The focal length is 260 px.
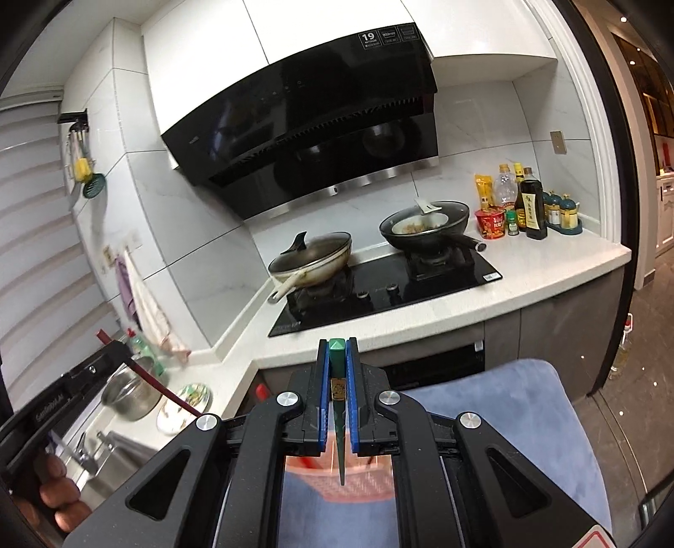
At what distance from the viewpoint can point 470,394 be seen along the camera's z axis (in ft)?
1.442

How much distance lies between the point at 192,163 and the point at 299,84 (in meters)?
0.452

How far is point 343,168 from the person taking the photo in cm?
94.2

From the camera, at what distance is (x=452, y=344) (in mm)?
656

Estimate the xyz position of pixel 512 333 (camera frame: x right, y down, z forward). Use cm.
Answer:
(50.0, 14.5, 62.3)

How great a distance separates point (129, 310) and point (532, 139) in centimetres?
181.0

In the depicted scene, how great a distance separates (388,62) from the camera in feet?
1.736

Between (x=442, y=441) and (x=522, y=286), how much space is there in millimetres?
705

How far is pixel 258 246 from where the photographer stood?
1.233 metres

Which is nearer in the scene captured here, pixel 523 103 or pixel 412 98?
pixel 412 98

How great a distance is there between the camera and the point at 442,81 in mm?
808

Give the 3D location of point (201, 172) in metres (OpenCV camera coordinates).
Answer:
(-0.482, -0.392, 0.769)

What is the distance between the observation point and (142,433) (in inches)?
20.14

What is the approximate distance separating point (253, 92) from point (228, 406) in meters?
0.884

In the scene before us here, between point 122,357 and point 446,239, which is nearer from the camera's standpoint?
point 122,357

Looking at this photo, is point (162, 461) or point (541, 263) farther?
point (541, 263)

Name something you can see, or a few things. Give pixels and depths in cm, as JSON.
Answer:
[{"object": "red cup noodle tub", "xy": [491, 224], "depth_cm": 88.1}, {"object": "green chopstick", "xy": [338, 405], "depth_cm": 11.5}, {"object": "blue-grey cushion", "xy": [506, 405], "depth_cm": 37.7}]

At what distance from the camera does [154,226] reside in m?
0.632
